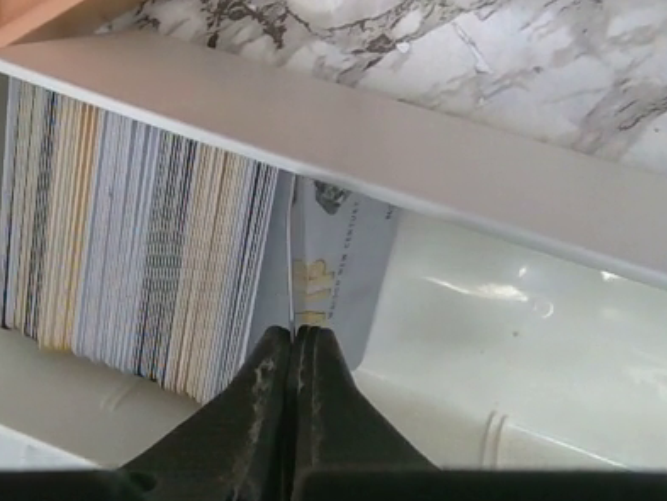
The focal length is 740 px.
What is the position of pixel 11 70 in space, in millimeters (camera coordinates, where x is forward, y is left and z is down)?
(159, 70, -39)

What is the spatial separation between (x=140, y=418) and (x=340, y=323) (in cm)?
6.4

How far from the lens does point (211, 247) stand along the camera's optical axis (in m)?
0.192

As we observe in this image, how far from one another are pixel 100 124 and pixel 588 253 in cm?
12.3

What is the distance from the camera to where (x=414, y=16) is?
0.206 metres

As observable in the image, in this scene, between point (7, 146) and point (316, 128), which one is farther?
point (7, 146)

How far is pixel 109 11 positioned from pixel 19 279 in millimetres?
84

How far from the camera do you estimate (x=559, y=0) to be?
19.4 centimetres

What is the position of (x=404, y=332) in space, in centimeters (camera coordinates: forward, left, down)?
(24.1, -2.3, 2.7)

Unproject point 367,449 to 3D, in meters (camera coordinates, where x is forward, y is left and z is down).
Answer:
(0.085, -0.004, 0.023)

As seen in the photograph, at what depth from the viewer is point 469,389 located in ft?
0.791

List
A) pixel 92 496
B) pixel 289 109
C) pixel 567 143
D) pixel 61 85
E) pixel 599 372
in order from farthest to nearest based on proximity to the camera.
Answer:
1. pixel 599 372
2. pixel 567 143
3. pixel 289 109
4. pixel 61 85
5. pixel 92 496

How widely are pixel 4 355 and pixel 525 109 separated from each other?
0.168 metres

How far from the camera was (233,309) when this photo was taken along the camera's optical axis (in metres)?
0.197

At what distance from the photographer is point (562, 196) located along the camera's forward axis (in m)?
0.169

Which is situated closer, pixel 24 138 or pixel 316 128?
pixel 316 128

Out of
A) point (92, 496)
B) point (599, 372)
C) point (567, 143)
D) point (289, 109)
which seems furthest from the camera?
point (599, 372)

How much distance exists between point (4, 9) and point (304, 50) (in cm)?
8.7

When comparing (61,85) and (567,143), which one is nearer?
(61,85)

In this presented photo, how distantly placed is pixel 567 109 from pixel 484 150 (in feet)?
0.108

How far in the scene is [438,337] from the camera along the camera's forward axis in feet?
0.780

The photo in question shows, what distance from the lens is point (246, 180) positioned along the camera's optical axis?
0.182 m

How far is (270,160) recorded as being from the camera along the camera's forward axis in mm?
151
